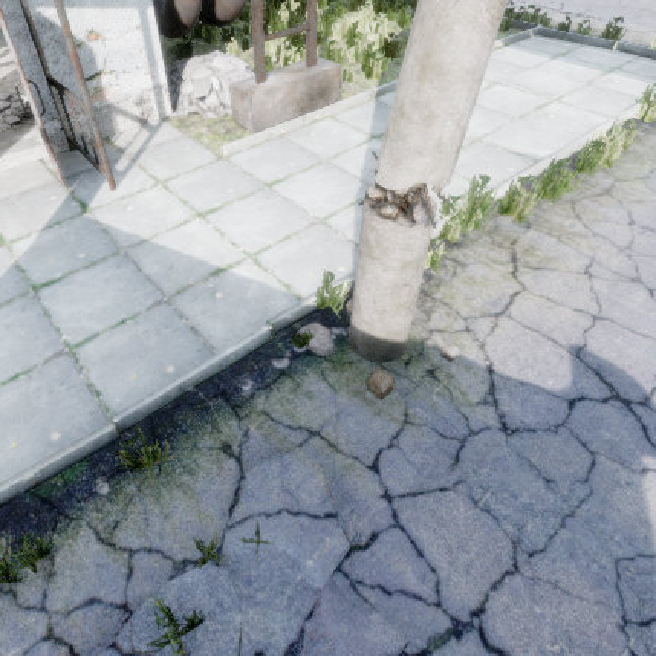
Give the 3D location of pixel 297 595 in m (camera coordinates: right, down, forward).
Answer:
(-0.20, 1.55, 3.05)

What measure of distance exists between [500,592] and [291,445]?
4.98ft

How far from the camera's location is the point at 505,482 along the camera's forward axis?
3.63 meters

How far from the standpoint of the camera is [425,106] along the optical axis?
2.76m

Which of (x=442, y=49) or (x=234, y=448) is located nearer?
(x=442, y=49)

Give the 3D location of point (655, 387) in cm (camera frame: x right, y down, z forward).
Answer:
(250, 43, 425)

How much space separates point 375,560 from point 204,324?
236 cm

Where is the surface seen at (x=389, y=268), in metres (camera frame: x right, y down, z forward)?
(0.41, -0.44, 3.49)

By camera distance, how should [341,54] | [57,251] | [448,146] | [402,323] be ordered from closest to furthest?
[448,146], [402,323], [57,251], [341,54]

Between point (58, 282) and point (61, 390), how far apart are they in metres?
1.43

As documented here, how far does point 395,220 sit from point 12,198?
5.19 meters

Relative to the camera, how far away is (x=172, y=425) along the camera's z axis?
12.2 feet

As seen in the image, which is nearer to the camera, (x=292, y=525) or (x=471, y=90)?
(x=471, y=90)

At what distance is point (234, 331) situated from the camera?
14.4 feet

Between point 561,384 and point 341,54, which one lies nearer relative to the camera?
point 561,384

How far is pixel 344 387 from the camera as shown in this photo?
13.3 ft

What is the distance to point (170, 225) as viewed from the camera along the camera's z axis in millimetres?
5436

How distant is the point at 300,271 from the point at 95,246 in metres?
2.33

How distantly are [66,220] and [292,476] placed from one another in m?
4.18

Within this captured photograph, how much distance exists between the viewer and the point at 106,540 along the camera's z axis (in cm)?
316

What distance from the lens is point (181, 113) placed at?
746 centimetres

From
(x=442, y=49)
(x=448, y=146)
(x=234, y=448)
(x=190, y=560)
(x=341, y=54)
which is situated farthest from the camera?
(x=341, y=54)

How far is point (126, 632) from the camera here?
2.80 meters
